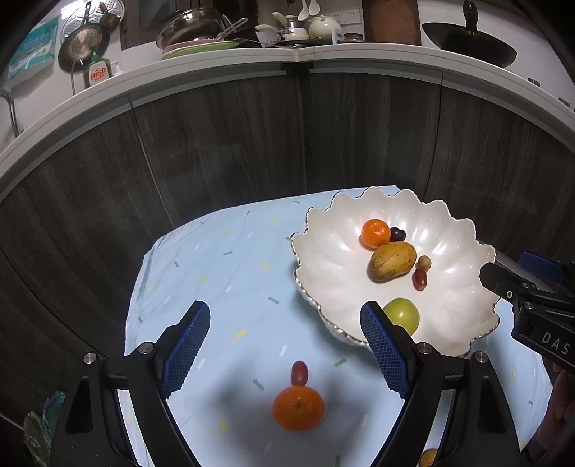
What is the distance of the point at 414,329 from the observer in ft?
0.62

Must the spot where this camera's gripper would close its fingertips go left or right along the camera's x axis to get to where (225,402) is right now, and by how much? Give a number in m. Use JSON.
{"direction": "left", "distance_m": 0.061}

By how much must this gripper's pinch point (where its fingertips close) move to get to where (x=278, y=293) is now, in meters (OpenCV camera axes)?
(-0.008, 0.030, 0.153)

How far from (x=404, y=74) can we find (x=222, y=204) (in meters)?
0.53

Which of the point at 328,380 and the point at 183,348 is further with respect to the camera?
the point at 328,380

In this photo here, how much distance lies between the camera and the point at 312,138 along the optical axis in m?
0.60

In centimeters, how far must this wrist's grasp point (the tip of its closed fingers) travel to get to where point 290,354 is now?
12.5

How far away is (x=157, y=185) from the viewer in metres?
0.39

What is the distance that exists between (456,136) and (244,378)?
537mm

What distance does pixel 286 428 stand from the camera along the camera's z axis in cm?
14.4

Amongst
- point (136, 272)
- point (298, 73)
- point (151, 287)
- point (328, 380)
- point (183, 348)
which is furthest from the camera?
point (298, 73)

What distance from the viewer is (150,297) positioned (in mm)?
280

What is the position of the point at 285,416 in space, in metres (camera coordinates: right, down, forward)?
(0.001, 0.146, 0.146)

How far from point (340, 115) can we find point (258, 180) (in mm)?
279

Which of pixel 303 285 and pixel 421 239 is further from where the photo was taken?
pixel 421 239

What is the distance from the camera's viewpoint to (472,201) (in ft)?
1.13

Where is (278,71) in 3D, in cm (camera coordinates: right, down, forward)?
(-1.7, -44.4, 43.9)

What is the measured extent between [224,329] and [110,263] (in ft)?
1.09

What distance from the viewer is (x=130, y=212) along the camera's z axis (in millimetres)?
364

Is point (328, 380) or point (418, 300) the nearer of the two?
point (328, 380)

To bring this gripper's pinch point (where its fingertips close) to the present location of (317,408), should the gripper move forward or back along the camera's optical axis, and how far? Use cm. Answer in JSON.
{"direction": "forward", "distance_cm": 2.1}

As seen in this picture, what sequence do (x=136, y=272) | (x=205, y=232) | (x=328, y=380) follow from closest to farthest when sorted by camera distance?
(x=328, y=380), (x=205, y=232), (x=136, y=272)

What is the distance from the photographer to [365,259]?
305 mm

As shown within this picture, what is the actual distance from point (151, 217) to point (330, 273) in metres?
0.37

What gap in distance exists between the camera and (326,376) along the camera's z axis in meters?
0.20

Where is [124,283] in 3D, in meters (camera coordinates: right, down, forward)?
(-0.372, 0.092, 0.408)

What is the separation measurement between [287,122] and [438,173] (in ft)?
1.35
